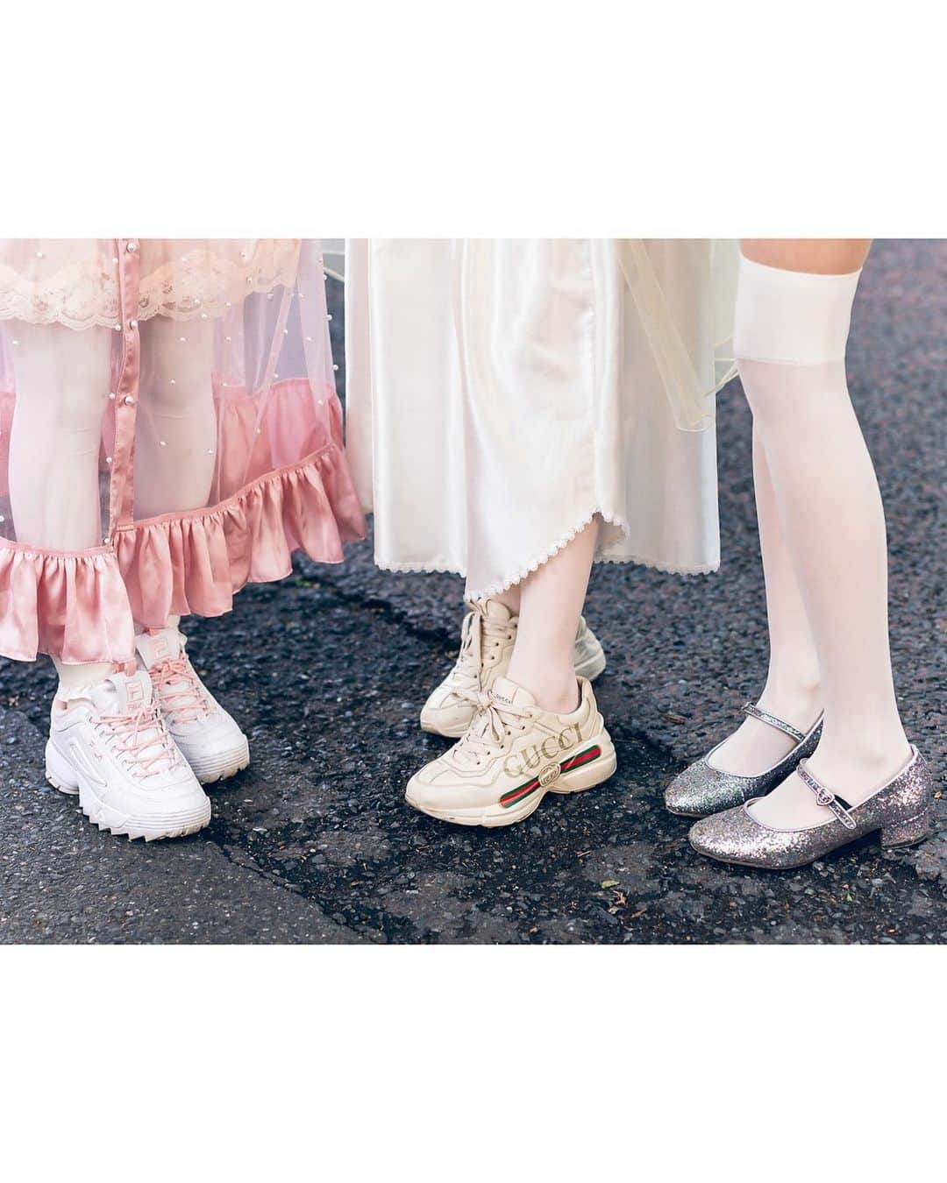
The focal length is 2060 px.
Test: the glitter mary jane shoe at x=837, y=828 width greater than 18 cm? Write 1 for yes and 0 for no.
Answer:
0
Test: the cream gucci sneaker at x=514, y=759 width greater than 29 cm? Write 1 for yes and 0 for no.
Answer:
0
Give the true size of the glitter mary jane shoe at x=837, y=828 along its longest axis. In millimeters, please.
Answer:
232 mm.
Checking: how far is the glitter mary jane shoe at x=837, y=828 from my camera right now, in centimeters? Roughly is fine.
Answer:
197 cm.
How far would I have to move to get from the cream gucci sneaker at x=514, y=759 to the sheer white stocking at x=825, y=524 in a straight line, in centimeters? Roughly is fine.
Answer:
42 cm.
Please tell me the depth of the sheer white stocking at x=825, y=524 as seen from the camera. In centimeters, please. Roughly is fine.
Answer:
186 cm.
